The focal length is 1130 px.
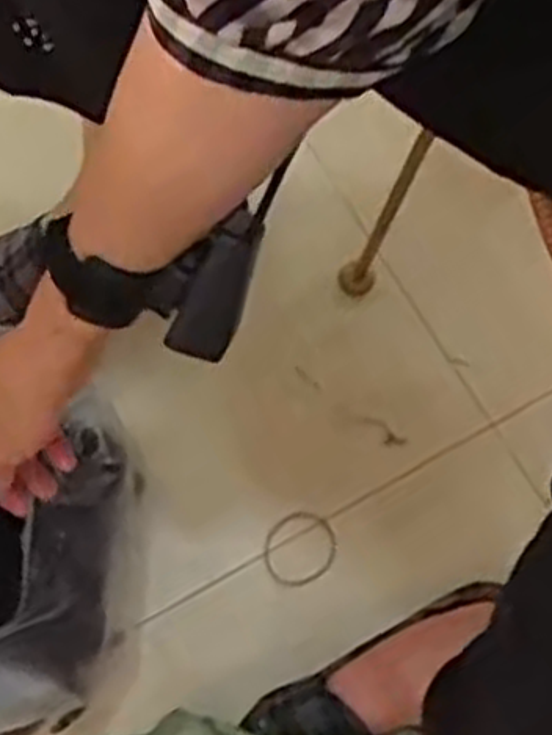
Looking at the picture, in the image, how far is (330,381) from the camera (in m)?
0.794

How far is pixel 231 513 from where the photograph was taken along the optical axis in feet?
2.524

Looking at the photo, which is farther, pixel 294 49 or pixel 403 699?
pixel 403 699

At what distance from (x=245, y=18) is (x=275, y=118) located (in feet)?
0.234

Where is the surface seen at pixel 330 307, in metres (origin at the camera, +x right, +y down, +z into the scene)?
(0.038, -0.042, 0.805)

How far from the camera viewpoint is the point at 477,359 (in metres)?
0.800

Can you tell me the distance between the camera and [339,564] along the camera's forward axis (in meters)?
0.766

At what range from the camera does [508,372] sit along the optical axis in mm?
800

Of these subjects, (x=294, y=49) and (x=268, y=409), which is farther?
(x=268, y=409)

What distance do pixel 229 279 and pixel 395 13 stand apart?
0.591 feet

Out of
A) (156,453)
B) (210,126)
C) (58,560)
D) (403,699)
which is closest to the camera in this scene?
(210,126)

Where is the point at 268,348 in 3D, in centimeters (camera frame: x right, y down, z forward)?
(-0.5, -1.3, 79.3)

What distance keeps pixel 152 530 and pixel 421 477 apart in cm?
18.7

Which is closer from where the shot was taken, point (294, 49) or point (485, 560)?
point (294, 49)

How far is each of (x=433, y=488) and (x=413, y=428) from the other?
43 millimetres

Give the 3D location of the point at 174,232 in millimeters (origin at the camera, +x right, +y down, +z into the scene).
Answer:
(-45, -59, 493)

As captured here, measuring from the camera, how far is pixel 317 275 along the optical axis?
0.808 metres

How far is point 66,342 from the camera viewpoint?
1.756ft

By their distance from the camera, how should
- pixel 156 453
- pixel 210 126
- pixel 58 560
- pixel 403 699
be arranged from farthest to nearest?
pixel 156 453 > pixel 403 699 > pixel 58 560 > pixel 210 126

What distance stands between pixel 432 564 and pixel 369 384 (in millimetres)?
130

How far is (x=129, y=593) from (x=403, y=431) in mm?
218

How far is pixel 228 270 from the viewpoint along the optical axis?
532 millimetres

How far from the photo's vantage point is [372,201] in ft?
2.647
